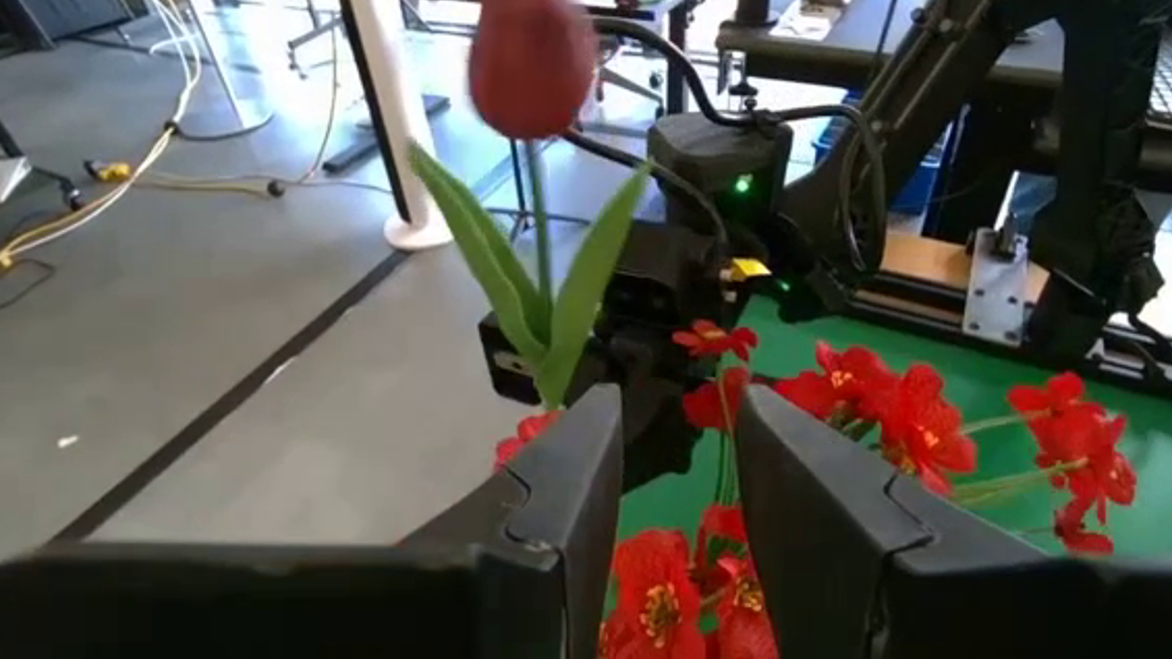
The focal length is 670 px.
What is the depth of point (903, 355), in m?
0.63
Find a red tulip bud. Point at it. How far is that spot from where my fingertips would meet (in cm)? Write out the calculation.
Where the fingertips would meet: pixel (684, 410), depth ≈ 11.0 cm
Red tulip bud: pixel (536, 44), depth ≈ 16.1 cm
Forward = object depth − fingertip depth = 16.1 − 11.0 = 5.1 cm
Right of the fingertips ≈ -3.1 cm
Down from the fingertips ≈ -7.9 cm
Total distance = √(forward² + right² + down²) = √(5.1² + (-3.1)² + (-7.9)²) = 9.9 cm
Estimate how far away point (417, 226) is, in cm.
230.0
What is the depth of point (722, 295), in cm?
31.7
